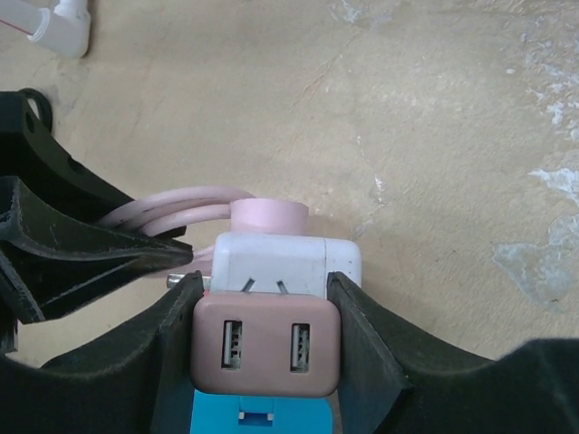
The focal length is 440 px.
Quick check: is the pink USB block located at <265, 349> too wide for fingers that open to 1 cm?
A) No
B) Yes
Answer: B
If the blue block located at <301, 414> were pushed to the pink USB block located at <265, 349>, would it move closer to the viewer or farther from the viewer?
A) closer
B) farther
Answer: A
